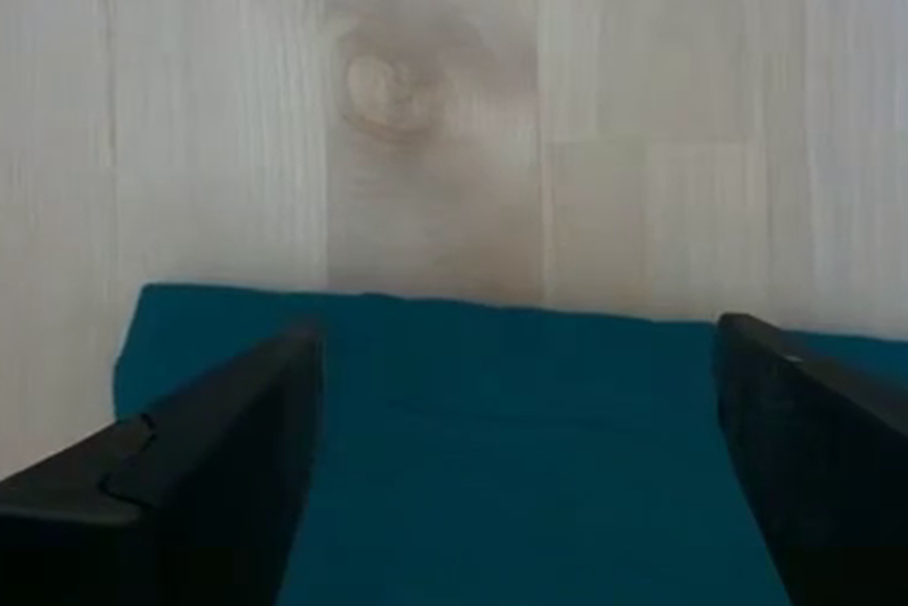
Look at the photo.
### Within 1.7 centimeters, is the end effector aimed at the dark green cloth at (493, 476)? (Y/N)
N

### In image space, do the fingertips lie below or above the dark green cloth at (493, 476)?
Above.

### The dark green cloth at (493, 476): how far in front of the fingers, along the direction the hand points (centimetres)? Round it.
3 centimeters forward.

